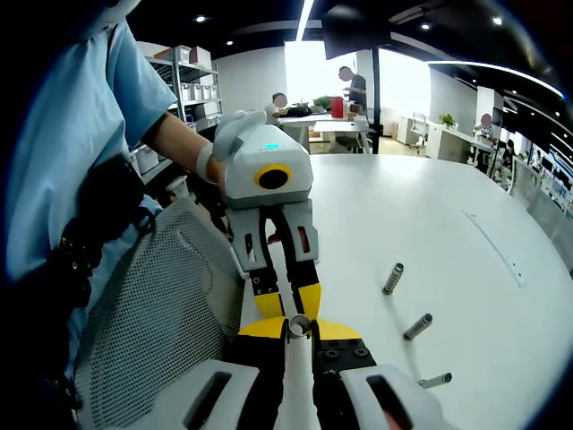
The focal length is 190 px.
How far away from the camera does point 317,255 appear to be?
171 mm

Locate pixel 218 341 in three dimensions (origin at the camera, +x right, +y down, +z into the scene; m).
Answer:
(-0.110, 0.163, 0.221)

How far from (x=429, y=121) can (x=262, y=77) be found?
3.90 metres

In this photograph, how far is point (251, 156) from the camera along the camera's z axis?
0.12m

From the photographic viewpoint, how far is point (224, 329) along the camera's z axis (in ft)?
0.79

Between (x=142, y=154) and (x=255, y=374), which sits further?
(x=142, y=154)

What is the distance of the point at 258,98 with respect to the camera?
3659 mm

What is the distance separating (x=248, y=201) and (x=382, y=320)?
22.5 centimetres

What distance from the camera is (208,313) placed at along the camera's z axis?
0.765ft

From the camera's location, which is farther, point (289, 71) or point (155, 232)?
point (289, 71)

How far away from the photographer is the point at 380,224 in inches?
14.79

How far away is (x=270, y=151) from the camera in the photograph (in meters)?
0.13

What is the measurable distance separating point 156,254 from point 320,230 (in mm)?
290

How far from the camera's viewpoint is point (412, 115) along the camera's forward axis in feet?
10.37

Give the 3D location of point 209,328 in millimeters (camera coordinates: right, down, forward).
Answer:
(-119, 141, 222)

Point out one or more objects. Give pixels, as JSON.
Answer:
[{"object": "light blue shirt", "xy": [81, 134]}]

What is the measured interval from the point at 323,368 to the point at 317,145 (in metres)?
4.20

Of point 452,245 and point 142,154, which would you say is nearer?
point 452,245
